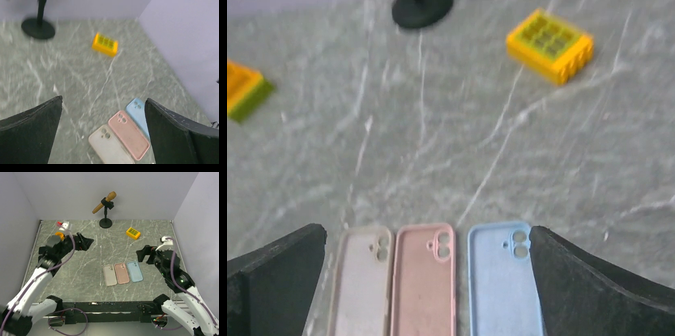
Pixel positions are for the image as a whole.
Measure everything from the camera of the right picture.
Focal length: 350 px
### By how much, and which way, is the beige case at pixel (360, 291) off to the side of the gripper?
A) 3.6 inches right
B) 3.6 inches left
B

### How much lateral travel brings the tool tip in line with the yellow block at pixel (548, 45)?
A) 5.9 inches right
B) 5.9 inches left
A

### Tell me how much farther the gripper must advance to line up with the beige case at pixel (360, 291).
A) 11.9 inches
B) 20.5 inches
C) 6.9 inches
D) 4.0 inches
D

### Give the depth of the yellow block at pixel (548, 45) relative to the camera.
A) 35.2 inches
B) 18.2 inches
B

